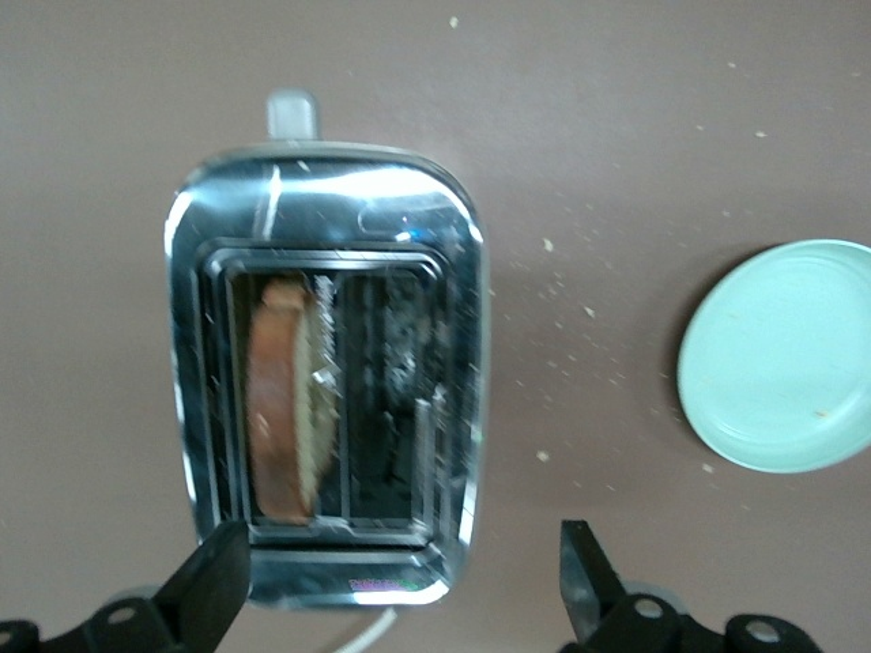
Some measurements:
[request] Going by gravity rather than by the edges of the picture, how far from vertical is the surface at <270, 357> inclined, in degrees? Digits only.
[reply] 63
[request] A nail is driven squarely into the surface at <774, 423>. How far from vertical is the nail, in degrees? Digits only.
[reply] 2
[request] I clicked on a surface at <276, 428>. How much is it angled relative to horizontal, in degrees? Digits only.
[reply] 13
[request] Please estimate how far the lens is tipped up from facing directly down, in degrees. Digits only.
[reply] 14
